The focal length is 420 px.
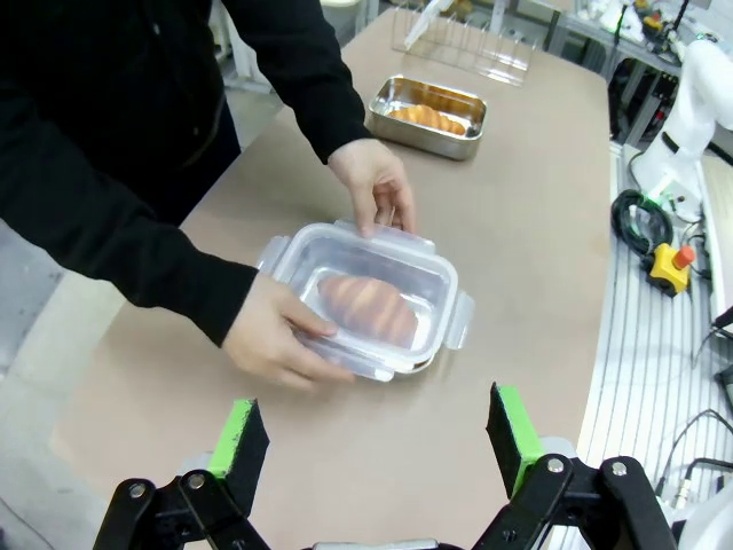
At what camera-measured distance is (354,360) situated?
0.409m

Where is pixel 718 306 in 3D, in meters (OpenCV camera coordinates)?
(0.706, 0.051, 0.620)

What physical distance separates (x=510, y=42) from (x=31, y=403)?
207.0 centimetres

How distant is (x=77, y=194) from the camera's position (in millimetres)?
306

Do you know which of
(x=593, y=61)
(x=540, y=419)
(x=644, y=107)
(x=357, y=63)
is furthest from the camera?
(x=593, y=61)

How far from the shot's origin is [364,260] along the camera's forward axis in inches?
18.85

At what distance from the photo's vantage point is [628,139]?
1918 millimetres

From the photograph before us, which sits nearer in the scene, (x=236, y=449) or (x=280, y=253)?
(x=236, y=449)

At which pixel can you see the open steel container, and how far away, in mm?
[428, 116], 643 mm

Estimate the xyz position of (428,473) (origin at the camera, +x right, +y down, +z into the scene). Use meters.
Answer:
(0.066, 0.205, 0.408)

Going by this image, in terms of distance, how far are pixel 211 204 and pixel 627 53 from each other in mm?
1922

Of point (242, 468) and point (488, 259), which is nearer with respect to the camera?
point (242, 468)

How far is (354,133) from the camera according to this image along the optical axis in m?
0.430

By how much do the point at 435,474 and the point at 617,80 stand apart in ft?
8.776

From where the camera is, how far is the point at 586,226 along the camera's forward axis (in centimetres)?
59.4

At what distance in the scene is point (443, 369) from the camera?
1.541 ft

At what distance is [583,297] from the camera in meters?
0.529

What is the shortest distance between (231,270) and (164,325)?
7.68 inches
